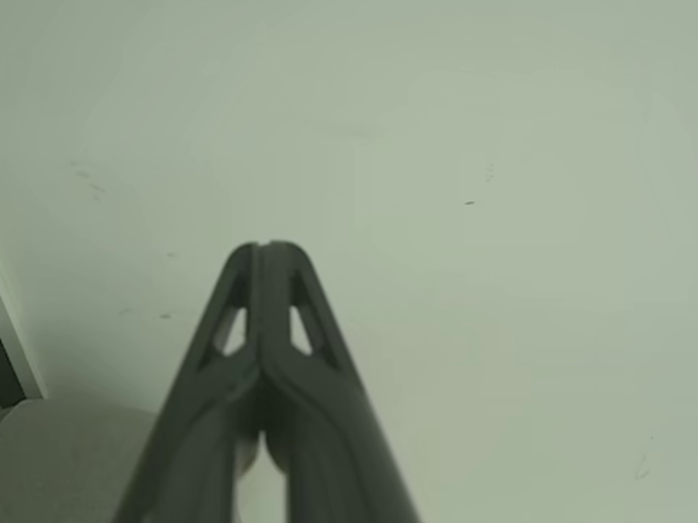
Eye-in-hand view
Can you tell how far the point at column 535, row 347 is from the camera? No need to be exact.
70 cm
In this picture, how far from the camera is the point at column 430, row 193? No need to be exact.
61 cm
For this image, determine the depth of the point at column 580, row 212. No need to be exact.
61 cm
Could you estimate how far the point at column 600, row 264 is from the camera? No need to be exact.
64 cm
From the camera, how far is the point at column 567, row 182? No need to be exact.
60 cm
